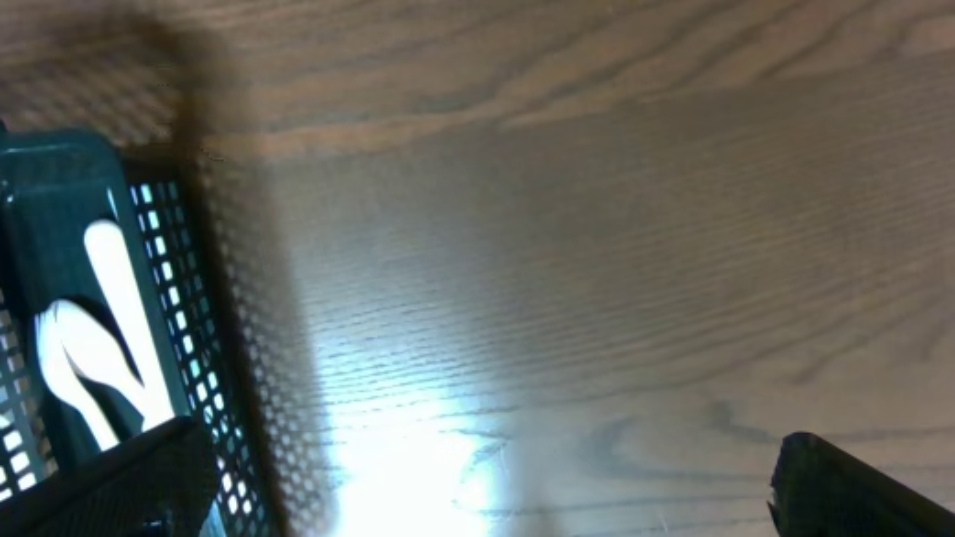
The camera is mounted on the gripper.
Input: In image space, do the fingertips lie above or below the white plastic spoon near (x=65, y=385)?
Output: below
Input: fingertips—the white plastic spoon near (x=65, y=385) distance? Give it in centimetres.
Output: 33.3 centimetres
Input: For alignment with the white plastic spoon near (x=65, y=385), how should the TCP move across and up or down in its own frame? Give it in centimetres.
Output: 23.7 centimetres left and 13.1 centimetres down
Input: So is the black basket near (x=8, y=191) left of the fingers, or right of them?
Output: left
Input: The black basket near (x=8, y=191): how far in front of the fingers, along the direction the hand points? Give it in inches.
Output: 8.8 inches
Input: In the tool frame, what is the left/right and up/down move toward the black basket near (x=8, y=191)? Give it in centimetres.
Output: 25.6 centimetres left and 2.8 centimetres down
